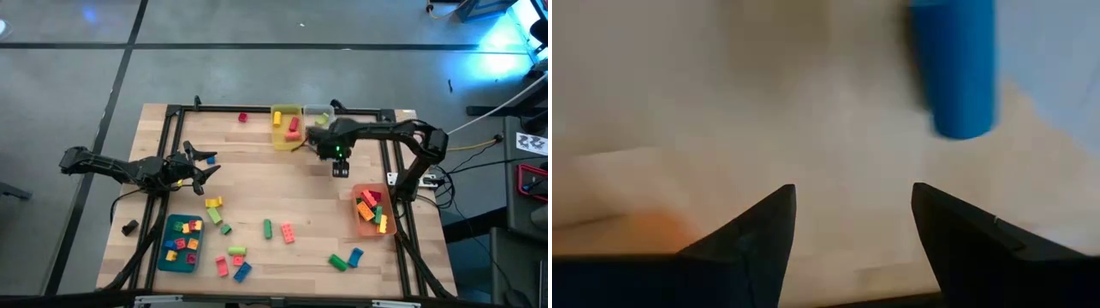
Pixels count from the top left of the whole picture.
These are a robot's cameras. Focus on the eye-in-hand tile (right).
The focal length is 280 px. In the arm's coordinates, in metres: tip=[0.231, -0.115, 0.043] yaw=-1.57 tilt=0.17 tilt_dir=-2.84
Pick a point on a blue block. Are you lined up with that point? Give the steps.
Blue block: pixel (954, 69)
Where the gripper would land: (839, 139)
Gap right in the picture ≈ 0.041 m
Gap up in the picture ≈ 0.045 m
Picture right, in the arm's axes = (cos(yaw), sin(yaw)) = (cos(-1.57), sin(-1.57)) = (0.001, -1.000)
Picture up, in the arm's axes = (-sin(yaw), cos(yaw)) = (1.000, 0.001)
Move = gap right × picture right + gap up × picture up = 0.041 × (0.001, -1.000) + 0.045 × (1.000, 0.001) = (0.045, -0.041) m
Goal = tip + move = (0.231, -0.115) + (0.045, -0.041) = (0.276, -0.156) m
Distance to move = √(0.045² + (-0.041)²) = 0.061 m
Lined up (within 0.02 m)? 0.061 ≥ 0.02, so no
